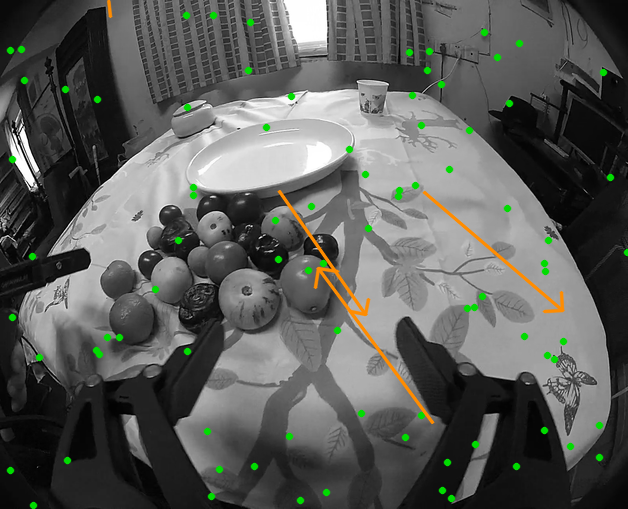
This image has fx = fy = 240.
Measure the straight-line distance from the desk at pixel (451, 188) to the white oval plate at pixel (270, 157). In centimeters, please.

About 27.4 cm

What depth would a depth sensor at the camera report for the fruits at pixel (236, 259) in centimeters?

About 19.3 cm

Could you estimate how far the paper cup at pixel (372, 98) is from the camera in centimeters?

About 43.8 cm

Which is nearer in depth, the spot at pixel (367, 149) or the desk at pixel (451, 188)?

The desk at pixel (451, 188)

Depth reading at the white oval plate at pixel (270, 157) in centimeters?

About 36.3 cm

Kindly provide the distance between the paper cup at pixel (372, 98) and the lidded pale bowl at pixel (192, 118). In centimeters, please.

About 48.1 cm

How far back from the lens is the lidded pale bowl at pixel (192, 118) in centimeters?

About 54.2 cm

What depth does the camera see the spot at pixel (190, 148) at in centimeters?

About 47.7 cm

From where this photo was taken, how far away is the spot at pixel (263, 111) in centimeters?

About 58.5 cm

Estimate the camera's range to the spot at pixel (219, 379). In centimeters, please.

About 13.3 cm

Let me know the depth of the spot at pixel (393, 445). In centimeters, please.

About 9.6 cm

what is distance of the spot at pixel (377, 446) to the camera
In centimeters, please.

About 9.7 cm

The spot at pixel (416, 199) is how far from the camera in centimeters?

About 25.3 cm

